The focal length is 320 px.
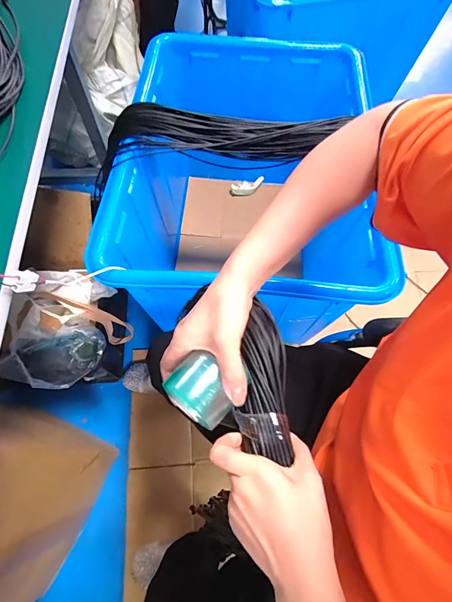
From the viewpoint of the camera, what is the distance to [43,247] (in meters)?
1.043

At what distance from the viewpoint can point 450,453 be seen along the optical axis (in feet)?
0.685

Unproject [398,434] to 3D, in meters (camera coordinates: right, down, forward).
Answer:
(0.134, 0.103, 0.245)

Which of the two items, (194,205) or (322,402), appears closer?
(322,402)

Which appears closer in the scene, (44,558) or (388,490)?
(388,490)

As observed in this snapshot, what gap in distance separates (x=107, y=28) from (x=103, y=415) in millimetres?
1463

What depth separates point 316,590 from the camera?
221 millimetres

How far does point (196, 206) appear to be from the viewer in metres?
1.203

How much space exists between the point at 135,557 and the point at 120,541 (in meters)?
0.122

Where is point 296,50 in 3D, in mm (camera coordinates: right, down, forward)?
(192, -680, 858)

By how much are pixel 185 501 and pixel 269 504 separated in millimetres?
763

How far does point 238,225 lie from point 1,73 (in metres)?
0.892

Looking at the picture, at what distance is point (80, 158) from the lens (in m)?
1.339

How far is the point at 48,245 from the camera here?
1041 mm

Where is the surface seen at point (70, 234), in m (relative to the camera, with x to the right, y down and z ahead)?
(-0.509, -0.218, 1.034)

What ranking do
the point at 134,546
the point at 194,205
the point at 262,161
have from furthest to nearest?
the point at 194,205 → the point at 134,546 → the point at 262,161

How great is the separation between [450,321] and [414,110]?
18.8 centimetres

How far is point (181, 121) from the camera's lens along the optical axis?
27.17 inches

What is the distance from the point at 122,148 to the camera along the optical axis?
2.159ft

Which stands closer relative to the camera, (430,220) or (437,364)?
(437,364)

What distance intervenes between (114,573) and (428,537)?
100.3cm

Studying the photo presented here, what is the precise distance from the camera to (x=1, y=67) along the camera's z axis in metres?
0.412

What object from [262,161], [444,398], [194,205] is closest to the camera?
[444,398]
